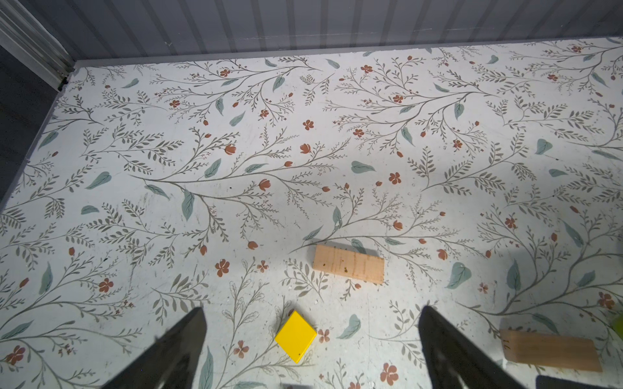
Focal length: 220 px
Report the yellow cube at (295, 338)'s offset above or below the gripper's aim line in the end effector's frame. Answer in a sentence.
The up/down move of the end effector in its own frame that lines it up with the yellow cube at (295, 338) is 12.1 cm down.
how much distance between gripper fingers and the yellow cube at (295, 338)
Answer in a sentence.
The distance separating the yellow cube at (295, 338) from the fingertips is 13.9 cm.
